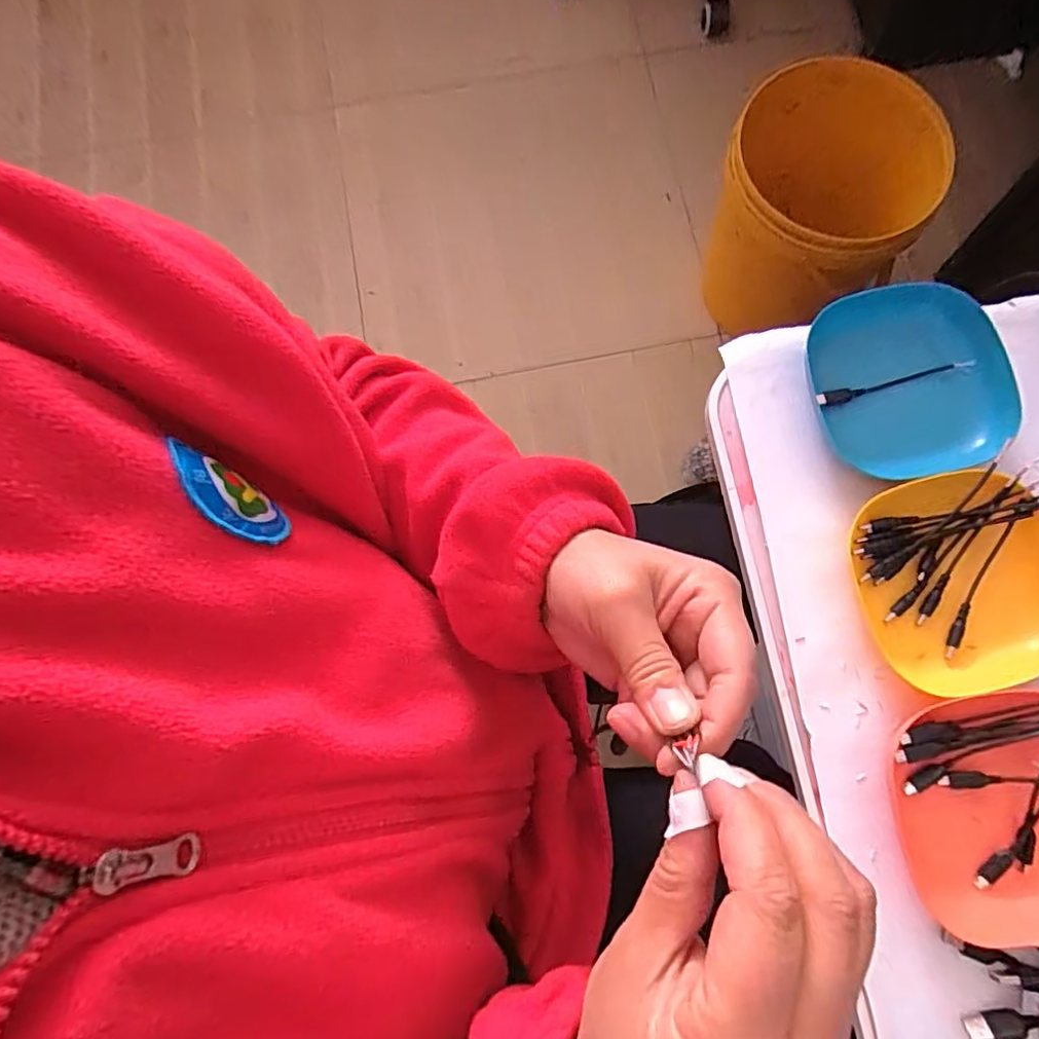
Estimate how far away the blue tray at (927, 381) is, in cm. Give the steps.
Edge pixels: (809, 381), (1017, 381)
Actual size ~ 14.9 cm
Size in the image = 1017 - 809 = 208 px
Focal length ~ 600 px
Depth = focal length * actual size / size in the image = 600 * 14.9 / 208 = 43.0 cm
